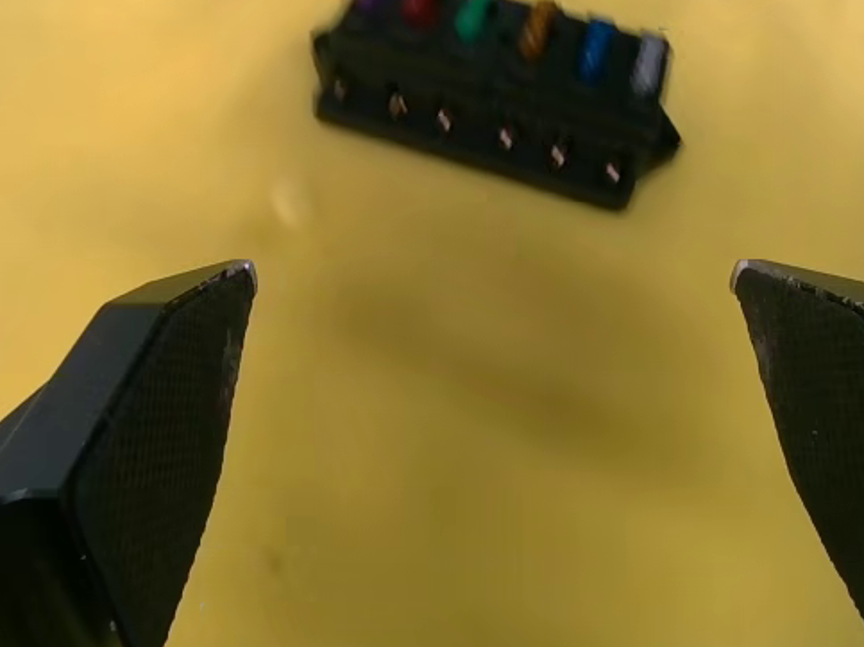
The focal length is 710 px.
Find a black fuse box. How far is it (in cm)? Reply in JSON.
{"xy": [526, 92], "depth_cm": 19.0}
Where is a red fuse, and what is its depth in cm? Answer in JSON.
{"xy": [419, 8], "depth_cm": 19.5}
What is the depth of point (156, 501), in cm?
6.7
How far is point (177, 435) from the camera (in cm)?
7.2
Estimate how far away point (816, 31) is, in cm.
25.3
